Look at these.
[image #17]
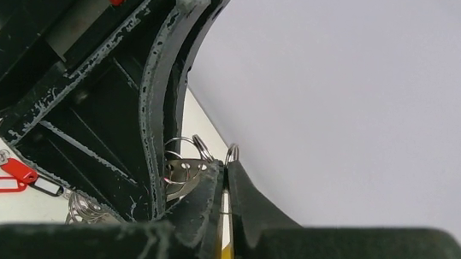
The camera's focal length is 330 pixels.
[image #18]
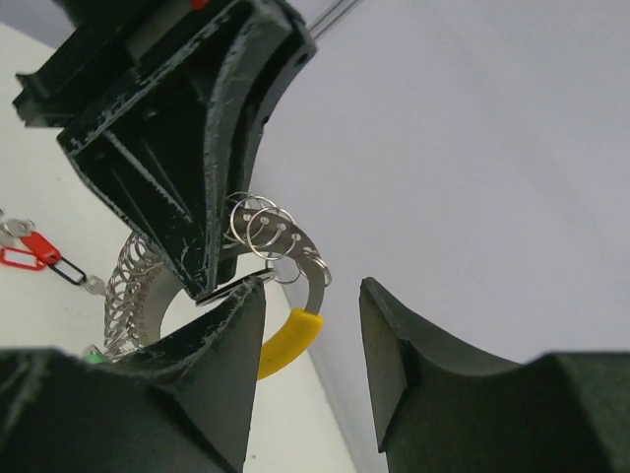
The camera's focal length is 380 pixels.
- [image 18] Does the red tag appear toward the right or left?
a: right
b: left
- b
